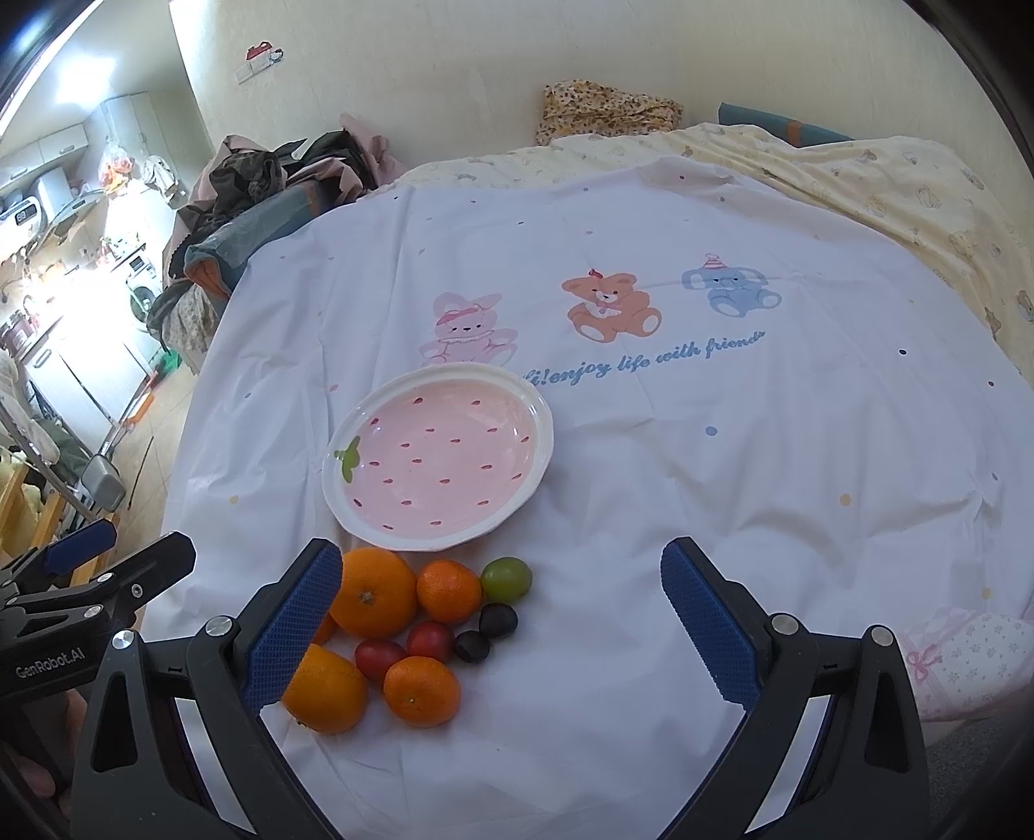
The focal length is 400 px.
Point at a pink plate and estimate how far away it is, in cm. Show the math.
Location: (440, 453)
Edges: (325, 499), (551, 415)
Span in the image = √((551 − 325)² + (499 − 415)²) = 241 px
True span ≈ 19.8 cm
Depth = focal length × true span ÷ span in the image = 400 × 19.8 ÷ 241 = 32.9 cm
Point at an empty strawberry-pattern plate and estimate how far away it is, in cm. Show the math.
Location: (543, 414)
Edges: (326, 499), (552, 415)
Span in the image = √((552 − 326)² + (499 − 415)²) = 241 px
True span ≈ 19.8 cm
Depth = focal length × true span ÷ span in the image = 400 × 19.8 ÷ 241 = 32.9 cm
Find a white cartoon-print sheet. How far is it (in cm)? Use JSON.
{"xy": [744, 466], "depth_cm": 26.3}
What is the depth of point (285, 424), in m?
0.376
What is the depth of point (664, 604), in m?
0.215
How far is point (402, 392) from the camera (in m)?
0.385
